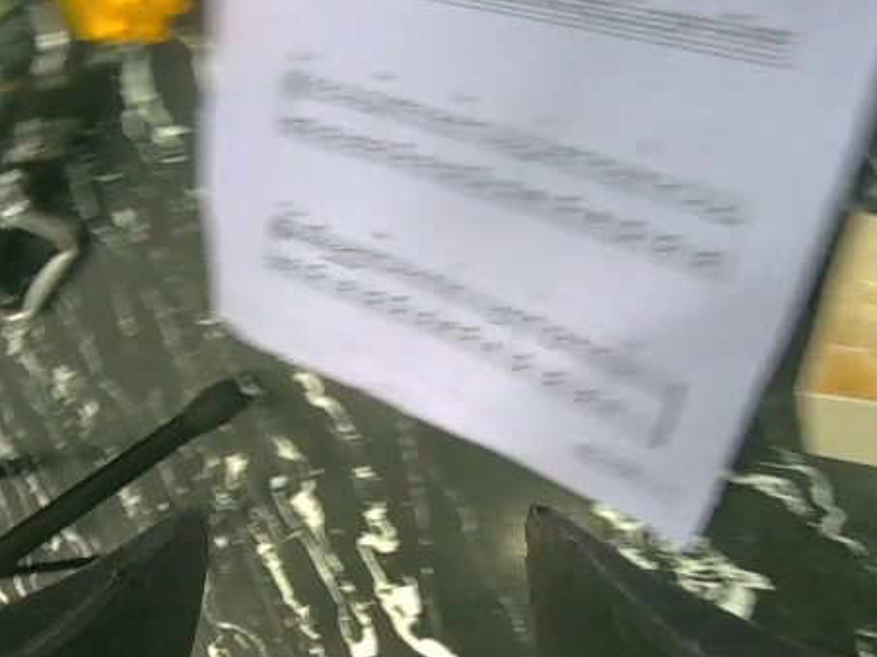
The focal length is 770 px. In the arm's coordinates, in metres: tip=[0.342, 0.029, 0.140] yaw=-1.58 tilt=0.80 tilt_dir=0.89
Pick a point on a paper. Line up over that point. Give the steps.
Paper: pixel (529, 189)
Where the gripper would land: (615, 371)
Error right in the picture ≈ -0.032 m
Error up in the picture ≈ 0.053 m
Picture right, in the arm's axes = (cos(yaw), sin(yaw)) = (cos(-1.58), sin(-1.58)) = (-0.009, -1.000)
Picture up, in the arm's axes = (-sin(yaw), cos(yaw)) = (1.000, -0.009)
Move = error right × picture right + error up × picture up = -0.032 × (-0.009, -1.000) + 0.053 × (1.000, -0.009) = (0.053, 0.032) m
New position = tip + move = (0.342, 0.029) + (0.053, 0.032) = (0.395, 0.061) m
Distance to move = √(0.053² + 0.032²) = 0.062 m
Lined up to begin with (within 0.02 m)? 0.062 ≥ 0.02, so no
